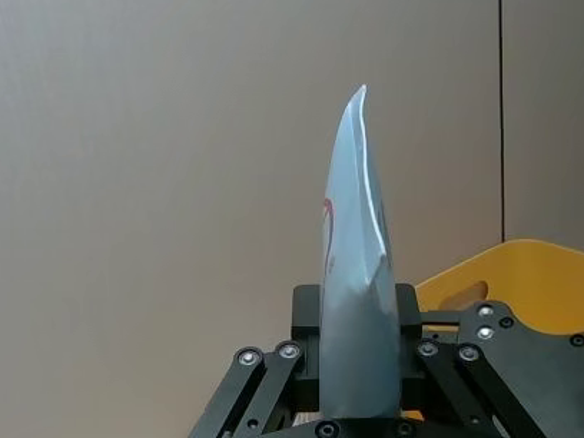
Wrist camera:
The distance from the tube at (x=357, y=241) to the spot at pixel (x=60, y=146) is 26.3 centimetres.
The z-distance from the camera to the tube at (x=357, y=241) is 13.5 centimetres.
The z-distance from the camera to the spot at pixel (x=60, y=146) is 34.4 centimetres.
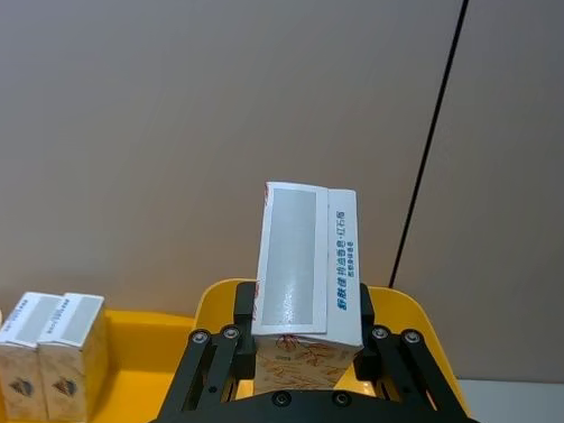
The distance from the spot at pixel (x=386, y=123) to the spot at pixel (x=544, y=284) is 23.4 centimetres.
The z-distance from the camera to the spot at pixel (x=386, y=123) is 34.1 centimetres.
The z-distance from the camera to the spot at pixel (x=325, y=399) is 12.1 centimetres.
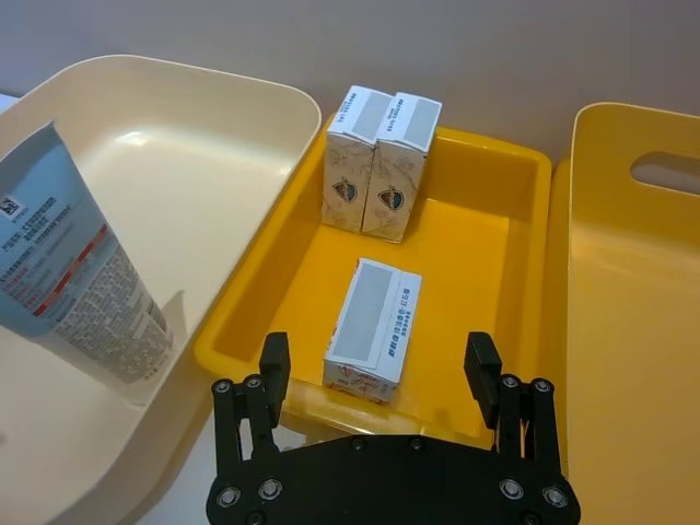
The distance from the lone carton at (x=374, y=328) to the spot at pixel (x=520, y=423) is 8.3 centimetres.
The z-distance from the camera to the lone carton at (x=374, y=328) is 20.3 centimetres.
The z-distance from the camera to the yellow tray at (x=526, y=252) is 28.7 centimetres.
